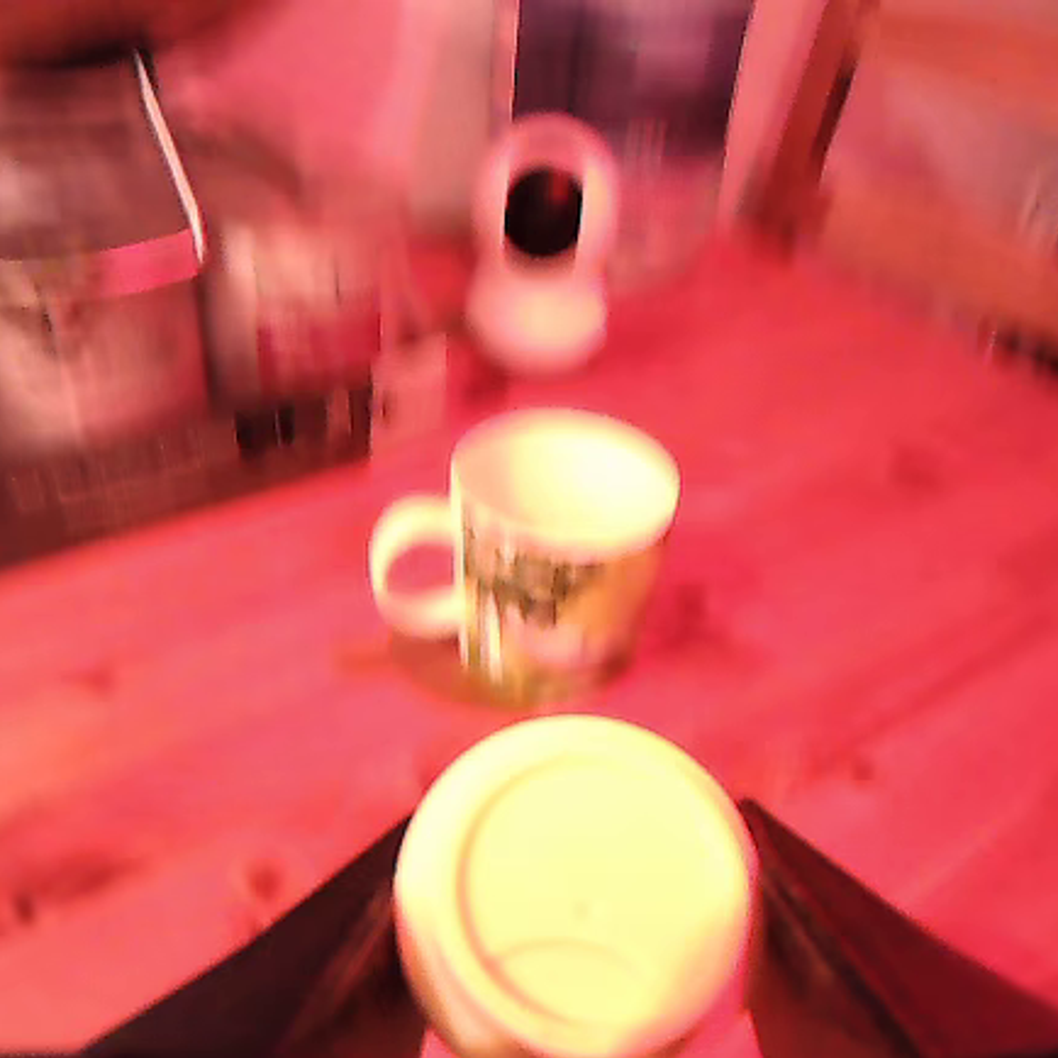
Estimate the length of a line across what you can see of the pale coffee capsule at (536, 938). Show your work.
Actual span ≈ 3.6 cm
Edge pixels: (438, 1032), (708, 775)
Span in the image = √((708 − 438)² + (1032 − 775)²) = 373 px
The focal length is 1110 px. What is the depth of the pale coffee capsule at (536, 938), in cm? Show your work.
Distance = focal length × actual span / span in the image = 1110 × 3.6 / 373 = 10.7 cm
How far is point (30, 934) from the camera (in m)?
0.309
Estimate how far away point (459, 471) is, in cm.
34.5
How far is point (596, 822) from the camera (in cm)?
11.0
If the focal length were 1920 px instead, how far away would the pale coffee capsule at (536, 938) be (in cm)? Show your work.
Distance = focal length × actual span / span in the image = 1920 × 3.6 / 373 = 18.5 cm
